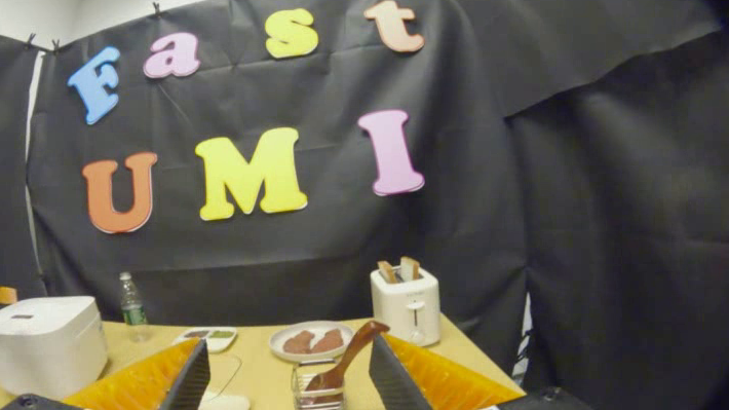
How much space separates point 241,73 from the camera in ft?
3.297

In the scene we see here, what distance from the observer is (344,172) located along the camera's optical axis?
3.334 feet

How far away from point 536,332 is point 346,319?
2.270ft

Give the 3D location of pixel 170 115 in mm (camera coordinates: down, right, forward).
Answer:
(-363, -648, 949)

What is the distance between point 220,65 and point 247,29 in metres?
0.203

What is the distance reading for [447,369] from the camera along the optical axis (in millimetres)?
117

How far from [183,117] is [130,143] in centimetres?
21.9

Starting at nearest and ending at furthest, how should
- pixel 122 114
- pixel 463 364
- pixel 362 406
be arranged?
pixel 362 406 → pixel 463 364 → pixel 122 114

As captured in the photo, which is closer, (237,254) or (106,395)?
(106,395)

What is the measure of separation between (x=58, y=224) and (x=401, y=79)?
1363 mm

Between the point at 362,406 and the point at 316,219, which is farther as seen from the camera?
the point at 316,219

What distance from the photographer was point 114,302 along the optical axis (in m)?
0.844

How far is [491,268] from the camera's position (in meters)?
1.032

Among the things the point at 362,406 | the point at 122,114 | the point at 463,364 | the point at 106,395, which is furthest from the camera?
the point at 122,114

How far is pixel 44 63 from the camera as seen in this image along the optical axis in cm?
73.6

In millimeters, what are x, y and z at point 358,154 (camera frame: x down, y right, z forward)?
(-179, -14, 1025)

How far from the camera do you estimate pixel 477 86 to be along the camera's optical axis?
1.064m

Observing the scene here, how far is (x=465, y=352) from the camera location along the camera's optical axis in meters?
0.588

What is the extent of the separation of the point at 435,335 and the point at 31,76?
5.715ft

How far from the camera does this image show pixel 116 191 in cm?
87.8

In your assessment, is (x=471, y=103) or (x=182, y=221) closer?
(x=182, y=221)

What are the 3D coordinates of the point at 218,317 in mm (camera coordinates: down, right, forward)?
(423, -463, 939)

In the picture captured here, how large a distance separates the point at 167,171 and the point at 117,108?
14.35 inches
